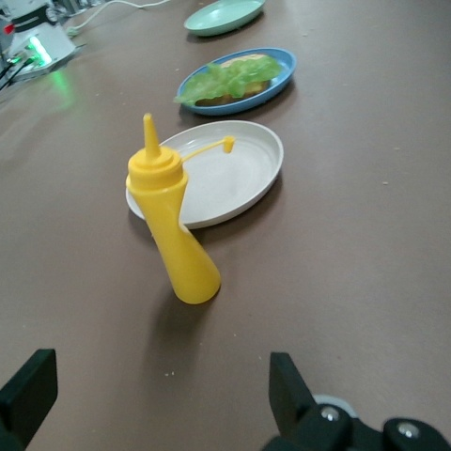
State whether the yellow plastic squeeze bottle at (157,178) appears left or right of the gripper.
Left
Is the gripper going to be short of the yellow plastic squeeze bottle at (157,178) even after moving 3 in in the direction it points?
Yes
